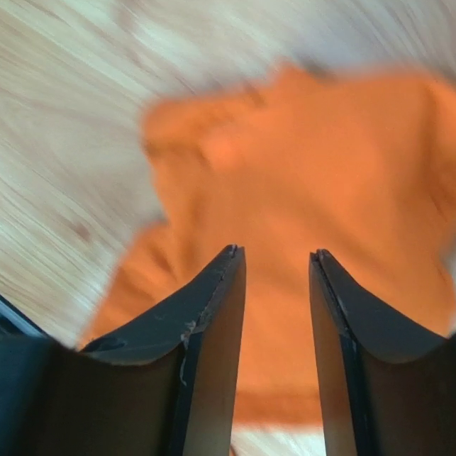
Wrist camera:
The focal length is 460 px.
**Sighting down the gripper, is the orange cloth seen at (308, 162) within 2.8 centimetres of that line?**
No

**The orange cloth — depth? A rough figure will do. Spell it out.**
Twenty-four centimetres

